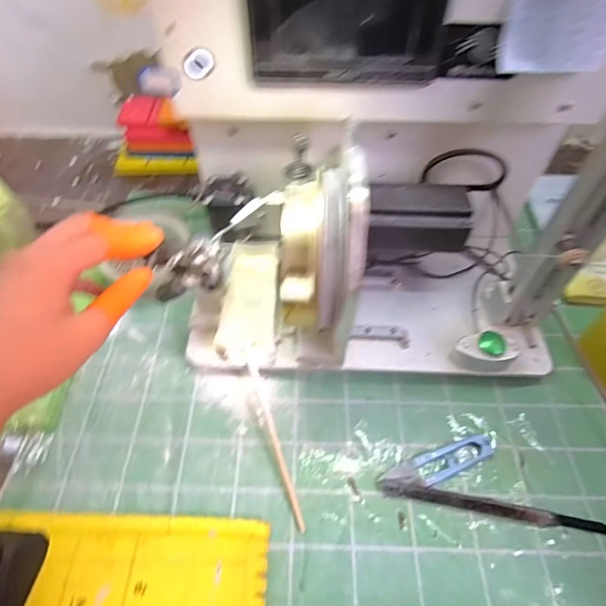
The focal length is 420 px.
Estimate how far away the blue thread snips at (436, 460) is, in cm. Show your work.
Opposite edges: (378, 482), (492, 441)
Physical size ≈ 10.4 cm
Size in the image = √((492 − 378)² + (482 − 441)²) = 121 px
Distance = focal length × physical size / size in the image = 420 × 10.4 / 121 = 36.1 cm
